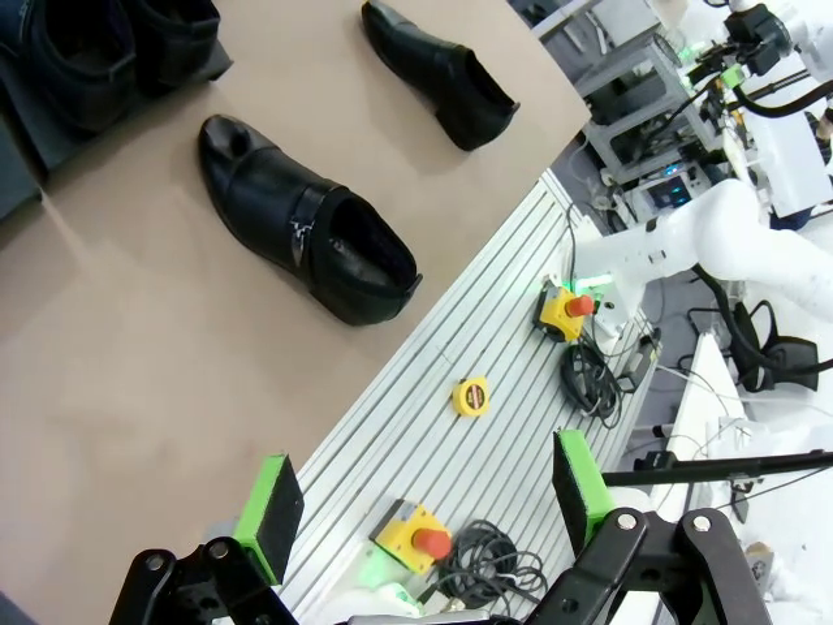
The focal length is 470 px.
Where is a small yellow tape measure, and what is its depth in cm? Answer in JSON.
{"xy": [470, 397], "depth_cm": 72.7}
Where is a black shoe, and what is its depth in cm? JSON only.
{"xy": [475, 111], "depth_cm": 57.8}
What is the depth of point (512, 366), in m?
0.818
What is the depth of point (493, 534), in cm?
70.0
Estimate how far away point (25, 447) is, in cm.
29.2
